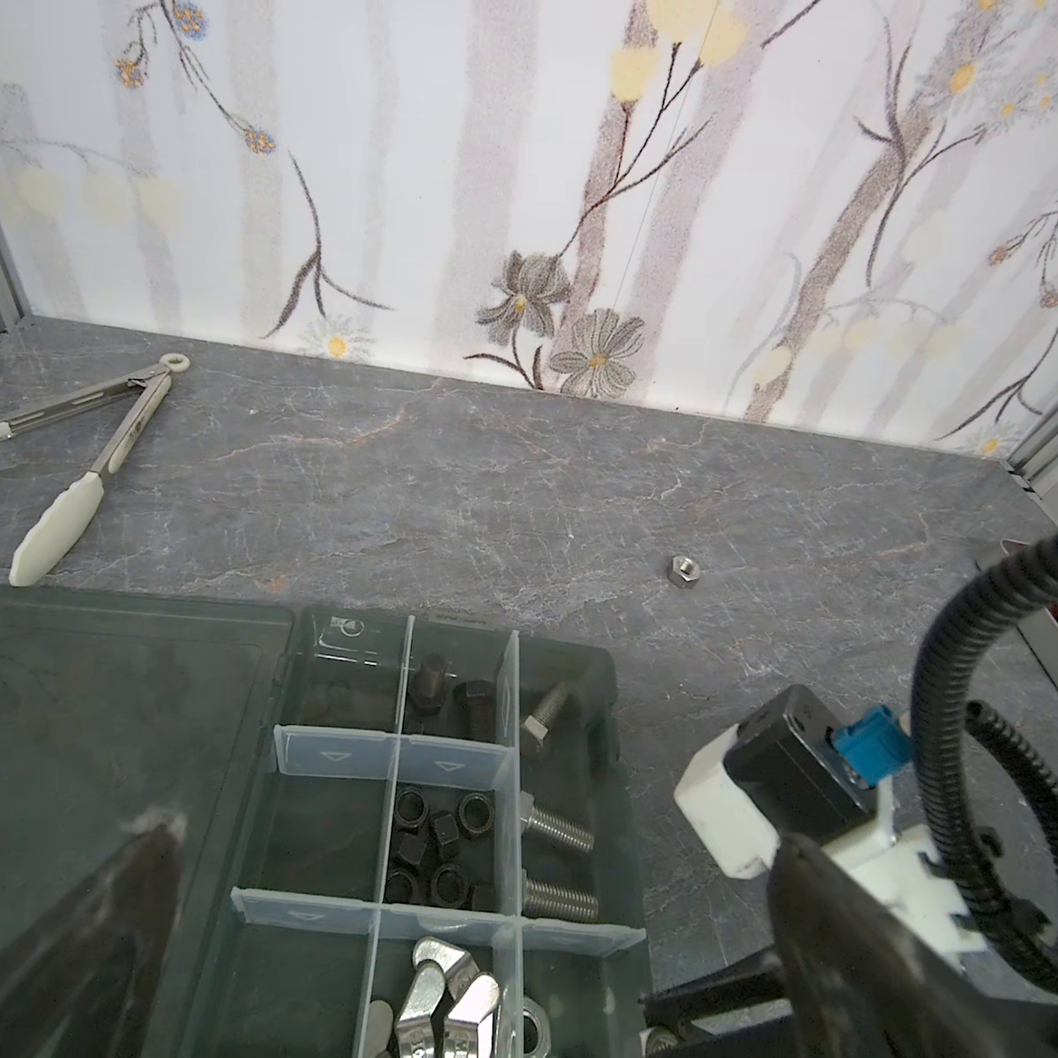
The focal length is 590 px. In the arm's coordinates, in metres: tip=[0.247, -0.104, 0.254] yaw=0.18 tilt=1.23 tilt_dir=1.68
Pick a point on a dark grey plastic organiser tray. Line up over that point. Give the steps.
Dark grey plastic organiser tray: at (85, 711)
Where the gripper would land: (360, 1021)
Gap right in the picture: about -0.171 m
Gap up in the picture: about 0.134 m
Picture right, in the arm's axes = (cos(yaw), sin(yaw)) = (cos(0.18), sin(0.18)) = (0.984, 0.179)
Picture up, in the arm's axes = (-sin(yaw), cos(yaw)) = (-0.179, 0.984)
Move = gap right * picture right + gap up * picture up = -0.171 * (0.984, 0.179) + 0.134 * (-0.179, 0.984) = (-0.192, 0.101) m
Goal = tip + move = (0.247, -0.104) + (-0.192, 0.101) = (0.055, -0.003) m
Length of the move = sqrt((-0.192)^2 + 0.101^2) = 0.217 m
Lined up before moving (within 0.02 m)? 0.217 >= 0.02, so no
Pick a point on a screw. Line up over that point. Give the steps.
Screw: at (555, 828)
Where the gripper would land: (360, 1021)
Gap right in the picture: about 0.100 m
Gap up in the picture: about 0.082 m
Picture right, in the arm's axes = (cos(yaw), sin(yaw)) = (cos(0.18), sin(0.18)) = (0.984, 0.179)
Picture up, in the arm's axes = (-sin(yaw), cos(yaw)) = (-0.179, 0.984)
Move = gap right * picture right + gap up * picture up = 0.100 * (0.984, 0.179) + 0.082 * (-0.179, 0.984) = (0.084, 0.099) m
Goal = tip + move = (0.247, -0.104) + (0.084, 0.099) = (0.331, -0.005) m
Length of the move = sqrt(0.084^2 + 0.099^2) = 0.130 m
Lined up before moving (within 0.02 m)? 0.130 >= 0.02, so no
